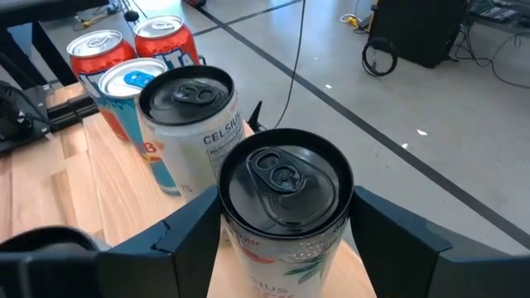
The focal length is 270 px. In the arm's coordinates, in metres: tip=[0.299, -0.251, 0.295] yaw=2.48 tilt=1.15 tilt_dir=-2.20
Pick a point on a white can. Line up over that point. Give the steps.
White can: at (286, 177)
Spot straight below the gripper: (288, 196)
Offset right in the picture ≈ -0.001 m
Offset up in the picture ≈ 0.005 m
Picture right, in the arm's axes = (cos(yaw), sin(yaw)) = (cos(2.48), sin(2.48)) = (-0.789, 0.614)
Picture up, in the arm's axes = (-sin(yaw), cos(yaw)) = (-0.614, -0.789)
Move = offset right * picture right + offset up * picture up = -0.001 * (-0.789, 0.614) + 0.005 * (-0.614, -0.789) = (-0.002, -0.005) m
Target = tip + move = (0.299, -0.251) + (-0.002, -0.005) = (0.297, -0.256) m
Distance to move = sqrt((-0.002)^2 + (-0.005)^2) = 0.005 m
Lined up before the move (within 0.02 m)? 0.005 < 0.02, so yes
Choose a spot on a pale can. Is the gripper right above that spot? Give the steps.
Pale can: at (186, 117)
Spot straight below the gripper: (288, 196)
Offset right in the picture ≈ -0.052 m
Offset up in the picture ≈ 0.051 m
Picture right, in the arm's axes = (cos(yaw), sin(yaw)) = (cos(2.48), sin(2.48)) = (-0.789, 0.614)
Picture up, in the arm's axes = (-sin(yaw), cos(yaw)) = (-0.614, -0.789)
Move = offset right * picture right + offset up * picture up = -0.052 * (-0.789, 0.614) + 0.051 * (-0.614, -0.789) = (0.010, -0.072) m
Target = tip + move = (0.299, -0.251) + (0.010, -0.072) = (0.309, -0.323) m
Distance to move = sqrt(0.010^2 + (-0.072)^2) = 0.073 m
Lined up (within 0.02 m)? 0.073 >= 0.02, so no
